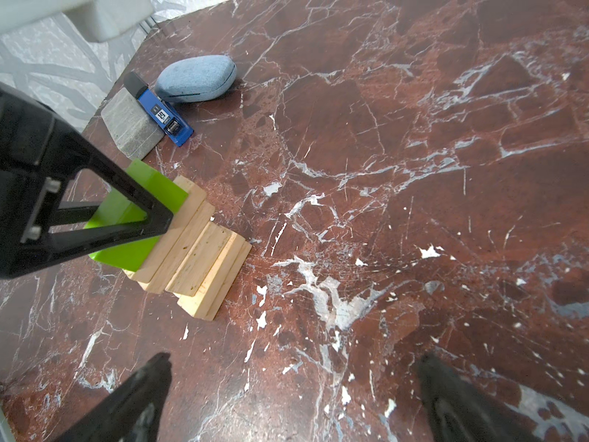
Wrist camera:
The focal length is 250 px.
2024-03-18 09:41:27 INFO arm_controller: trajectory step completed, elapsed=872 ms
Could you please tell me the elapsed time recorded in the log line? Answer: It was 872 ms.
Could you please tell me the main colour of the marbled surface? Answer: The marbled surface is mainly reddish-brown.
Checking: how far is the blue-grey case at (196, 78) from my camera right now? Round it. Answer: Approximately 14 in.
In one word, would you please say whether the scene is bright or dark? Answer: Bright
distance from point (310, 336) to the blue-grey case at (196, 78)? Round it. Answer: I get 14 in.
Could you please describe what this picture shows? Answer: A black gripper is beside a green block and a stack of wooden pieces on a veined reddish-brown surface, with a blue-grey case and a few other small items nearby.
